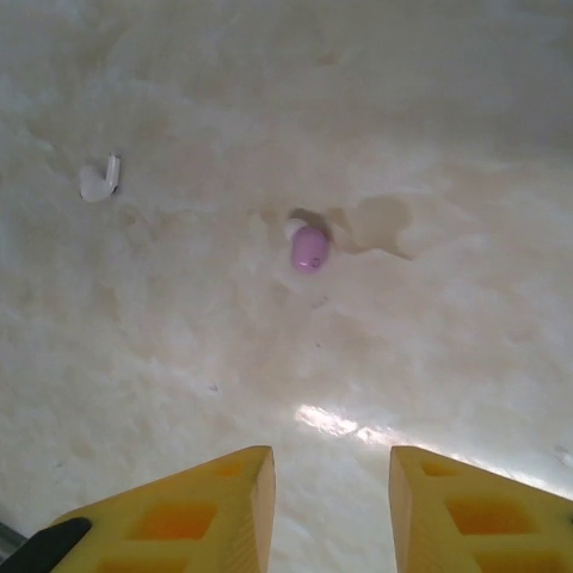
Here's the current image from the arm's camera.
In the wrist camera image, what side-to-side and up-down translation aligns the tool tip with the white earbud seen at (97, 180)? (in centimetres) 13.5 cm to the left; 1.2 cm up
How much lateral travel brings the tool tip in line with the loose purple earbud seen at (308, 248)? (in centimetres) 1.0 cm to the left
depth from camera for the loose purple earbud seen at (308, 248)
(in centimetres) about 21.5 cm
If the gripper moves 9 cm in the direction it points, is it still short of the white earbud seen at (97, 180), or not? yes
